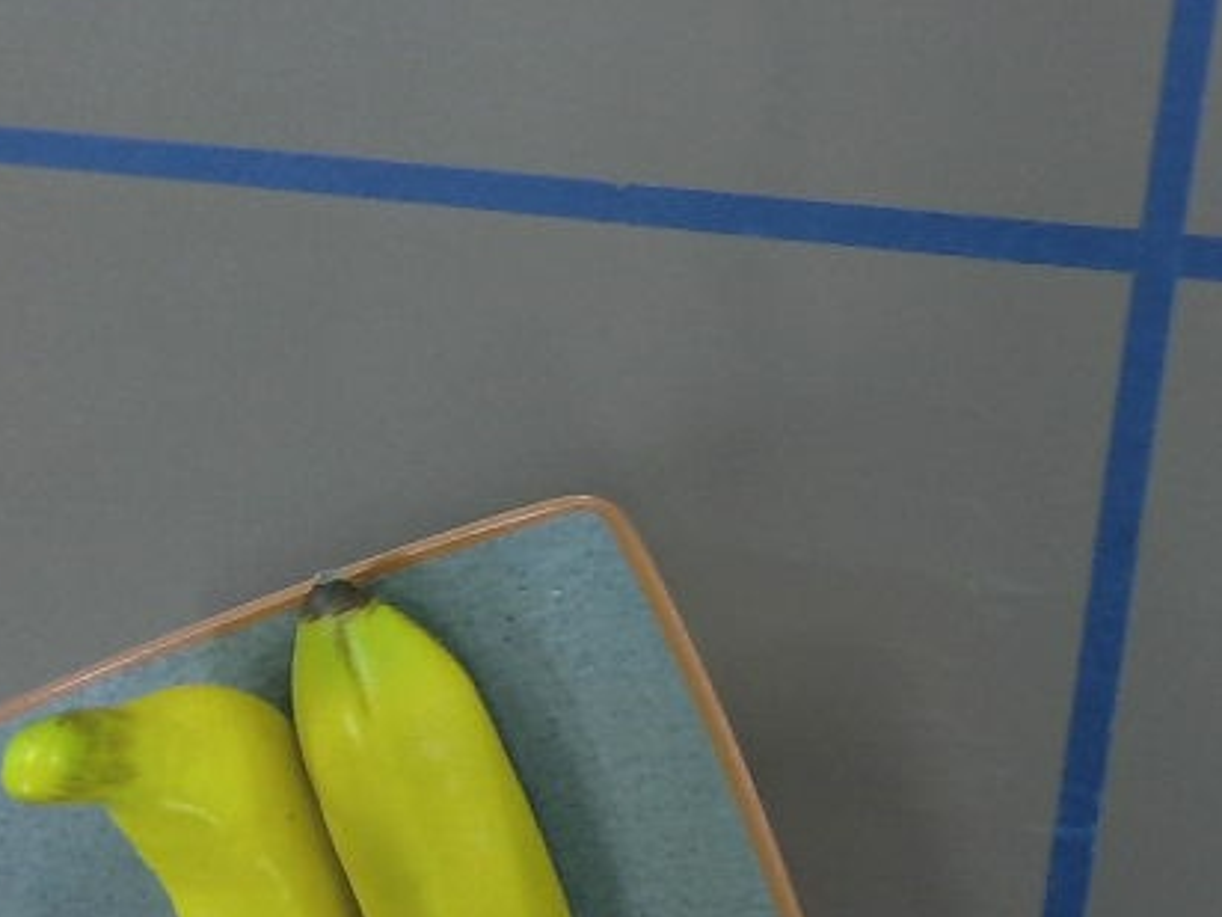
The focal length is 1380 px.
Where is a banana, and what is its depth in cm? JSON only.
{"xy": [434, 829], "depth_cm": 28.0}
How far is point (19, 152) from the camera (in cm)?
38.0
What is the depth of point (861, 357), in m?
0.338
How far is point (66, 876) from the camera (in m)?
0.329
